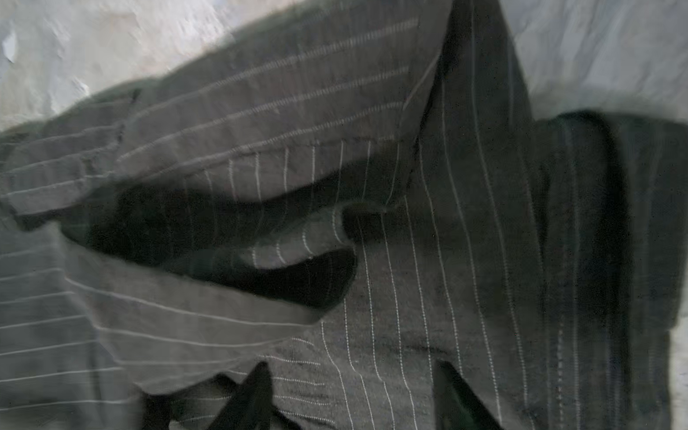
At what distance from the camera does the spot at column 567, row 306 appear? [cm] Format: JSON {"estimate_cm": 10.9}
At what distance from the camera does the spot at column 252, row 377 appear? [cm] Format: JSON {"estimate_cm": 8.6}
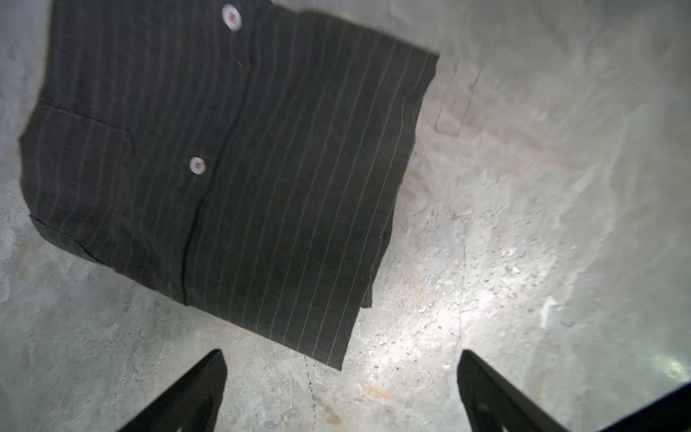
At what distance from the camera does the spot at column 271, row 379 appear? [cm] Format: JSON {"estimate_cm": 21.2}
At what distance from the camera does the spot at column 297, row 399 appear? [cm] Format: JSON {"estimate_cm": 20.8}
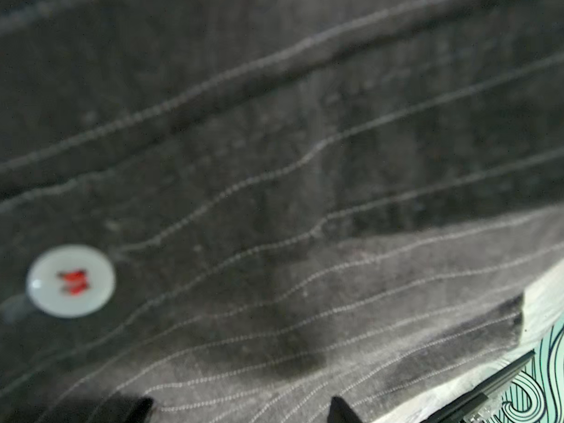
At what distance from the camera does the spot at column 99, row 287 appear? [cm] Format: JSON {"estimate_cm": 5.9}
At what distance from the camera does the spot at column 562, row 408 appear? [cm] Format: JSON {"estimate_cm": 61.8}
